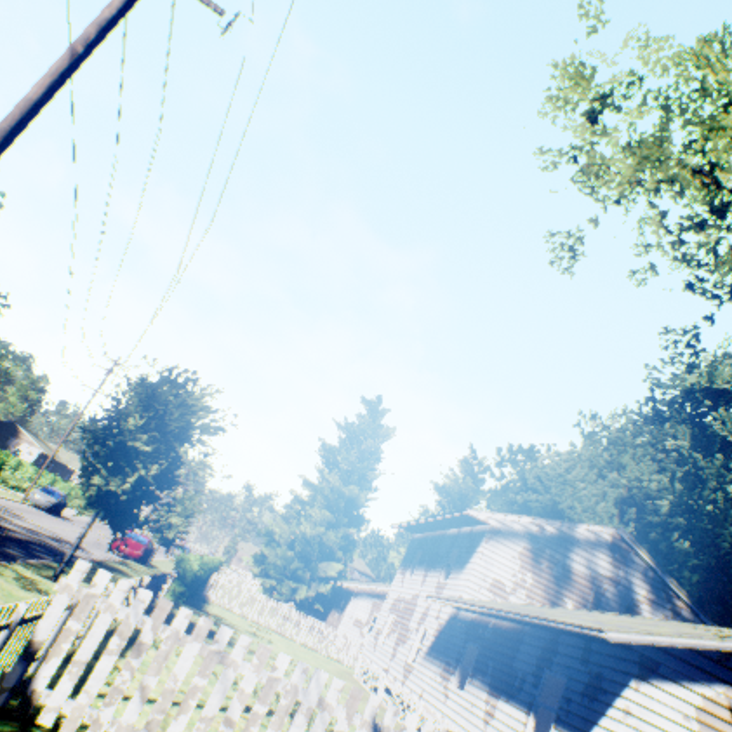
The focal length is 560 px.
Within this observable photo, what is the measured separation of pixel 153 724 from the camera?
6.68m

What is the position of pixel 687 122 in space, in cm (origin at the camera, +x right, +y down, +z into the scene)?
(1144, -848, 2047)

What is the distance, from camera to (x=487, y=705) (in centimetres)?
1475

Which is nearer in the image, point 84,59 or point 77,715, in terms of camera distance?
point 77,715

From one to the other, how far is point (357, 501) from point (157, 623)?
42772 mm

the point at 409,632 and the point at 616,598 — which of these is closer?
the point at 616,598

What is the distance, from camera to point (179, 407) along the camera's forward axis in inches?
698

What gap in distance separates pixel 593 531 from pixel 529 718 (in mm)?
11024

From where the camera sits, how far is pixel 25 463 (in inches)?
2965

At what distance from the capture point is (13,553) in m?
17.5

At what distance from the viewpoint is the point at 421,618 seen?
74.8ft

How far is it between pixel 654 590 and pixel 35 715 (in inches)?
893

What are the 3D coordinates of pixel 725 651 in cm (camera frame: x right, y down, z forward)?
(773, 615, 1118)

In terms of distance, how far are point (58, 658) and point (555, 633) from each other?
38.3 feet

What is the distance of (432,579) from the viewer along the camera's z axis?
24055mm

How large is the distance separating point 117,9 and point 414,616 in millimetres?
23086

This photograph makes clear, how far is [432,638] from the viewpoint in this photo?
20672mm

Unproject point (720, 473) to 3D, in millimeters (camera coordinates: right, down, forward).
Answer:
(17484, 5430, 26570)

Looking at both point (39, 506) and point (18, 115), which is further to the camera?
point (39, 506)

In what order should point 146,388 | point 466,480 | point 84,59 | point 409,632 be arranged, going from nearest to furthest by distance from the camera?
point 84,59
point 146,388
point 409,632
point 466,480

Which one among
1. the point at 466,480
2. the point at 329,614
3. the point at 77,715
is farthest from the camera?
the point at 466,480

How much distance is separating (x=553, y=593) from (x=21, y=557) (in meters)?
19.0

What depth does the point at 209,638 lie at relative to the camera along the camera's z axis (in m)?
18.6
